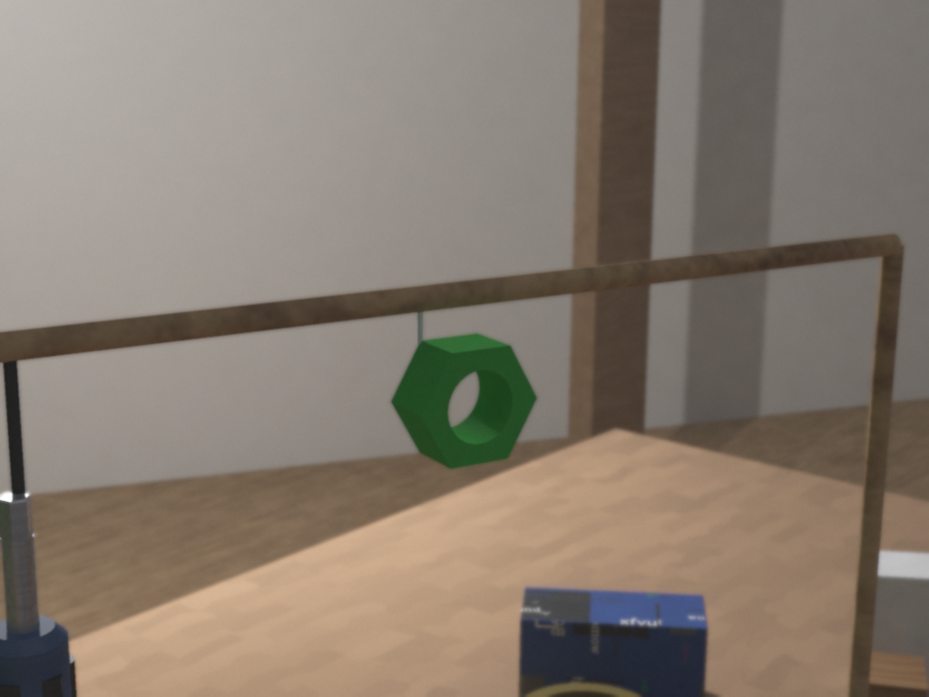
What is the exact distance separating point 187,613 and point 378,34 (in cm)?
237.7

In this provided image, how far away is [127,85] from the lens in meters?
3.24

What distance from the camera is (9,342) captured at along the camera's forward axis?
34.3 cm

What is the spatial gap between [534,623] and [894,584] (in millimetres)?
260

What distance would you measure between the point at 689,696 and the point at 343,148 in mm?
2539

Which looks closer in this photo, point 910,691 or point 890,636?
point 910,691

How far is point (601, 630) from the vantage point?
3.398ft

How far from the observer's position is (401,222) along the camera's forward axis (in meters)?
3.53

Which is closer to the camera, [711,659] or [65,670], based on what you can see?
[65,670]

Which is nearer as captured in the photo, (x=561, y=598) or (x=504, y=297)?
(x=504, y=297)

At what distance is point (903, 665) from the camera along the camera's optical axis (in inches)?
40.55

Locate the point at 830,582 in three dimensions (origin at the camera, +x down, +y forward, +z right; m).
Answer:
(0.204, 1.301, 0.320)

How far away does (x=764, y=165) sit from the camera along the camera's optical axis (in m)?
3.85

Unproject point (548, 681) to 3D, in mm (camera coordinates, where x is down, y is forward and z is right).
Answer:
(234, 1049, 59)

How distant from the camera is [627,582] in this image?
4.255ft

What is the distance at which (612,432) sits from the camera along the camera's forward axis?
68.00 inches

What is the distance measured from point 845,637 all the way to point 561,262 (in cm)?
255.5
